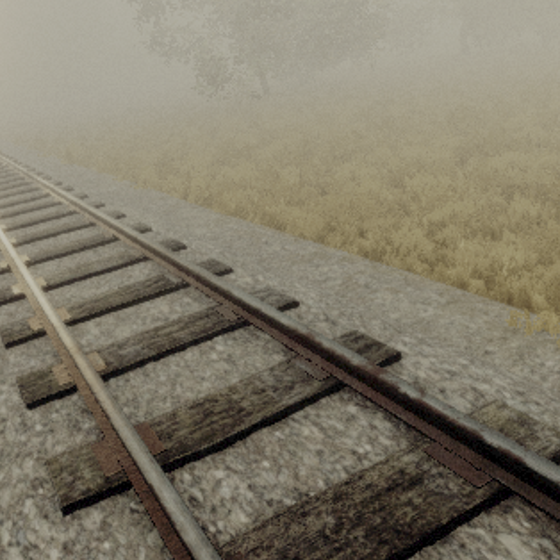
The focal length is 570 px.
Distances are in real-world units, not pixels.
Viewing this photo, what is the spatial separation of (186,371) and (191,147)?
546 inches

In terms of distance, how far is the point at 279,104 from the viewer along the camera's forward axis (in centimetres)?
2645

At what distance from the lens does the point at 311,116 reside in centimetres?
2013

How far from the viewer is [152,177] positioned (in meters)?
13.3

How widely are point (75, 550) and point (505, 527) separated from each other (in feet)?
6.80

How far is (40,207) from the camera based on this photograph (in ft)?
35.4

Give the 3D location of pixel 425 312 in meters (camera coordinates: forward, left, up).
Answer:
(5.47, -1.22, -0.23)

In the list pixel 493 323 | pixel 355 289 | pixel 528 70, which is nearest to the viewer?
pixel 493 323

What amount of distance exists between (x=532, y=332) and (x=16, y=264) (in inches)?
218

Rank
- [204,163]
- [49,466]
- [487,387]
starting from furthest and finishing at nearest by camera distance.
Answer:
1. [204,163]
2. [487,387]
3. [49,466]

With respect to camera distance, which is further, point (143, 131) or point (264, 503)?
point (143, 131)

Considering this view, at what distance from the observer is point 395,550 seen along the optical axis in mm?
2972

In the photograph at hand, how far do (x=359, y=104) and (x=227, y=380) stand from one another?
1852 cm

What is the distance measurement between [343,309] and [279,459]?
202 centimetres

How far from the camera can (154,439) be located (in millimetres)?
3774

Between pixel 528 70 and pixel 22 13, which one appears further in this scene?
pixel 22 13

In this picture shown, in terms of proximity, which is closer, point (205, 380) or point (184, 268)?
point (205, 380)

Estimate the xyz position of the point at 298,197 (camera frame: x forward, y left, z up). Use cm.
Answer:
(1040, -30, 153)

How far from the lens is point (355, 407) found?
13.2ft

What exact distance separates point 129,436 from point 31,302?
3.19 meters
